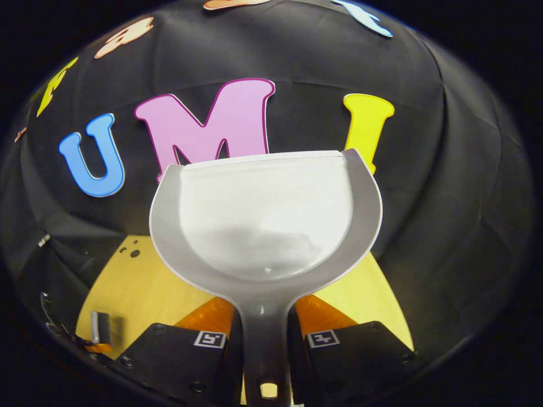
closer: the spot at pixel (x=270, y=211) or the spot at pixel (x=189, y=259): The spot at pixel (x=189, y=259).
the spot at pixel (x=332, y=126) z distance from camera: 271 mm.
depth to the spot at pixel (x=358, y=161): 166 mm.
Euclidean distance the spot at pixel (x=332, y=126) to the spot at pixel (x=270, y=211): 213 mm.
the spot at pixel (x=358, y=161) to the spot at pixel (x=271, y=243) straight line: 128 mm.
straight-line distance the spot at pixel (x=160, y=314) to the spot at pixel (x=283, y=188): 289 mm.
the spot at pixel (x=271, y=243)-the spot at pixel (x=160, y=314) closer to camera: The spot at pixel (x=271, y=243).
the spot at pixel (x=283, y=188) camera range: 179 mm.
